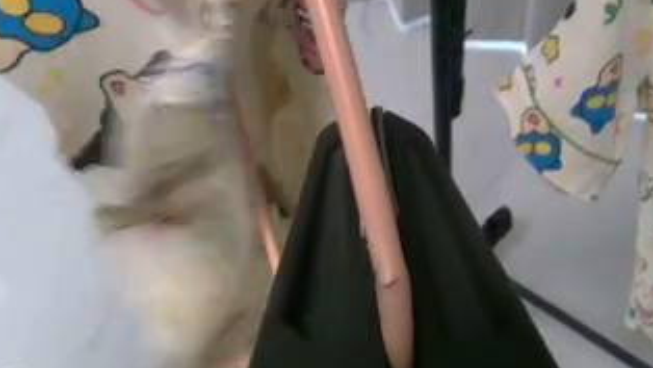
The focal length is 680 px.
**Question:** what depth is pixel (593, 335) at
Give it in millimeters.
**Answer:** Estimated at 1151 mm.

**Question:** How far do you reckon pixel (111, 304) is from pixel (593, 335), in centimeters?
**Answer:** My estimate is 86.9 cm.

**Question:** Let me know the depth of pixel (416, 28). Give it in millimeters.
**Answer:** Looks like 1667 mm.

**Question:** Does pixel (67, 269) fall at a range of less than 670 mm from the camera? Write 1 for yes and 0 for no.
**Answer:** 0

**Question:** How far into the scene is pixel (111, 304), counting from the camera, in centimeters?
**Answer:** The camera is 128.5 cm from pixel (111, 304).

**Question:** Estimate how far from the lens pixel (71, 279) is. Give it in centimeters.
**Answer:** 132.8 cm from the camera.

